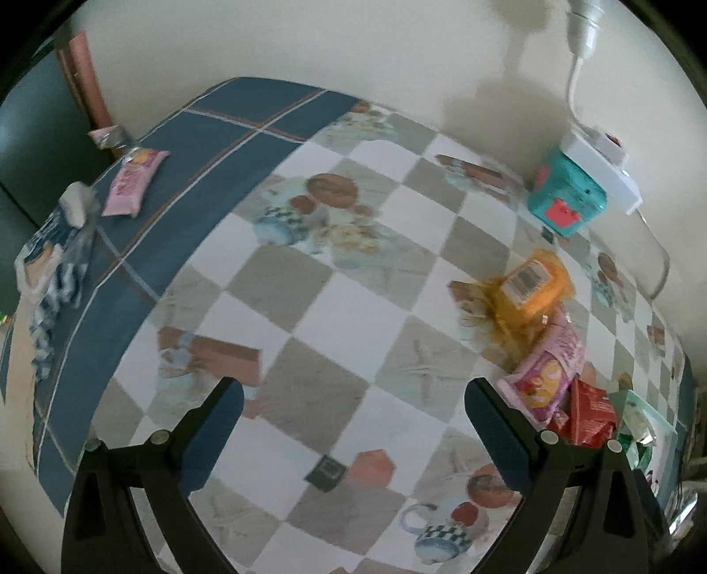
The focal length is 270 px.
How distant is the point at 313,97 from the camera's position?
31.2 centimetres

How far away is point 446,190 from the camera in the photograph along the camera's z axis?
260 millimetres

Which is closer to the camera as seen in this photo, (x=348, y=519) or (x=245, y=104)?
(x=348, y=519)

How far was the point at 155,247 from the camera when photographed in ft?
0.67

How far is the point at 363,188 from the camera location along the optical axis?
0.25 m

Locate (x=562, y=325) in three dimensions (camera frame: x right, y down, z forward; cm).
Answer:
(18.0, 1.9, 18.1)

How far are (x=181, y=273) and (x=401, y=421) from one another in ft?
0.69

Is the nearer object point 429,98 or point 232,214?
point 232,214

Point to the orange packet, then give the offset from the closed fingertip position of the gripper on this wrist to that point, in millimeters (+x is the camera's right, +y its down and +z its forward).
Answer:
(525, 287), offset (137, -47, 53)

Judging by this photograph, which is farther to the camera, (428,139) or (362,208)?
(428,139)

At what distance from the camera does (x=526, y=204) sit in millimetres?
274

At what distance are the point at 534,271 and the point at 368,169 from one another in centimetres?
18.8

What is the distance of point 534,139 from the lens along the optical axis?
241 millimetres

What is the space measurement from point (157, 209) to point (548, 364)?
1.275 feet

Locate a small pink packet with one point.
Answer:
(132, 181)

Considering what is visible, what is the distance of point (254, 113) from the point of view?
289mm

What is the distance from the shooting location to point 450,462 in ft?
0.55

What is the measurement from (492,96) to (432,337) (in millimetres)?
304

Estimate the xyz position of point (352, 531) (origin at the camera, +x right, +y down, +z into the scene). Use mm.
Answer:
(0, 162, 142)
